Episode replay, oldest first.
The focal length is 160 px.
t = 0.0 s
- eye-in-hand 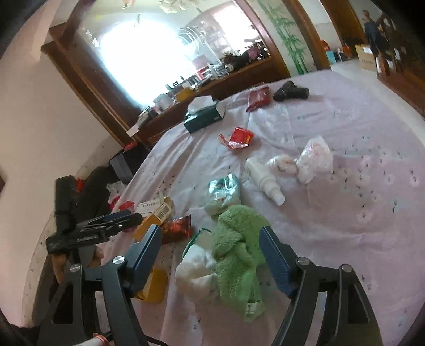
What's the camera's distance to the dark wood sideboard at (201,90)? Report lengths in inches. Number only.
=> 31.8
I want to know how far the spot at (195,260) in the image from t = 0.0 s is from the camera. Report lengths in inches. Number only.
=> 6.9
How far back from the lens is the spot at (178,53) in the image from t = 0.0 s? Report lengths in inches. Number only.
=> 46.6
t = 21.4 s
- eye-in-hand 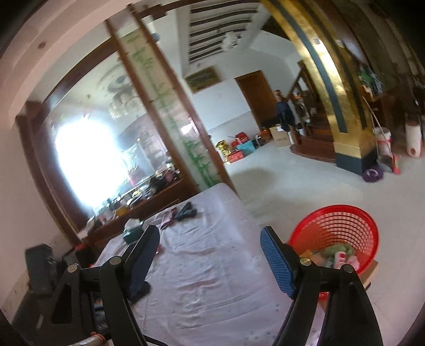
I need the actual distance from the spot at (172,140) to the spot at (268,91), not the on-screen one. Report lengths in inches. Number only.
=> 184.3
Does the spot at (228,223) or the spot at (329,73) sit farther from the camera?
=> spot at (329,73)
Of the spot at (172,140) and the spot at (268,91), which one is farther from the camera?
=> spot at (268,91)
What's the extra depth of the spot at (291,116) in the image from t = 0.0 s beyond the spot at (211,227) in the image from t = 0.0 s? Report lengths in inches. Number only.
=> 3.0
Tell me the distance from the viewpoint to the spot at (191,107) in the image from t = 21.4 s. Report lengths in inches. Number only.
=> 42.9
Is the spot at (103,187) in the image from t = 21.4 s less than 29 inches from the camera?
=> No
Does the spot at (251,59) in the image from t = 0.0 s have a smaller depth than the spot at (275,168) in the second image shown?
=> Yes
